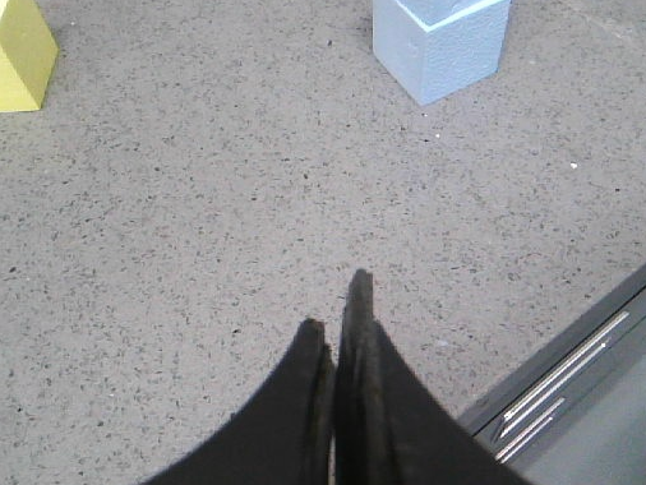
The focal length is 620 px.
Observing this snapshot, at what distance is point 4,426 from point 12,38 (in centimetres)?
22.3

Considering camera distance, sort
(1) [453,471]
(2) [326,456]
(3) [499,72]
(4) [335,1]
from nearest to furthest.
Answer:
1. (1) [453,471]
2. (2) [326,456]
3. (3) [499,72]
4. (4) [335,1]

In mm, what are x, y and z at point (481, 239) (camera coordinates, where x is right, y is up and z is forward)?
(86, 2, 335)

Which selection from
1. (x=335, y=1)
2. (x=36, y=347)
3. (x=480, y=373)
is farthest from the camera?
(x=335, y=1)

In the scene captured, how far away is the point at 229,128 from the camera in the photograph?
0.392 m

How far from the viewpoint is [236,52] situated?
16.92 inches

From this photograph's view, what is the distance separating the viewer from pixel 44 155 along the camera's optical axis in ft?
1.279

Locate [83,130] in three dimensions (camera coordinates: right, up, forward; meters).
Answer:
(-0.150, 0.070, 0.399)

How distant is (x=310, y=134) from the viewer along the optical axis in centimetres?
38.4

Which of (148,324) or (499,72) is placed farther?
(499,72)

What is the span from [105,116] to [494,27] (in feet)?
0.815

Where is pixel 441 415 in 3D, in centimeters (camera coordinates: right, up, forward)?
(1.6, -2.3, 8.5)

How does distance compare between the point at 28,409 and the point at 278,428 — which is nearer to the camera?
the point at 278,428

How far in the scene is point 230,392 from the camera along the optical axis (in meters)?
0.300

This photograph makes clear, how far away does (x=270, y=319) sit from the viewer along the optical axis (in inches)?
12.56

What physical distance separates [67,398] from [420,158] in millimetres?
226

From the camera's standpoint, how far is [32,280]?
342 mm

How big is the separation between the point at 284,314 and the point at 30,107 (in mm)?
226

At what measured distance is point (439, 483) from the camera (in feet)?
0.221

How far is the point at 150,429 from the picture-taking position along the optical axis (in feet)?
0.965

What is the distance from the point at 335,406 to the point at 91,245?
27.3 cm

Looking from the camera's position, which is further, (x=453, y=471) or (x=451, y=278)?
(x=451, y=278)

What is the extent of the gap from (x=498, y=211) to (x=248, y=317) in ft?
0.485
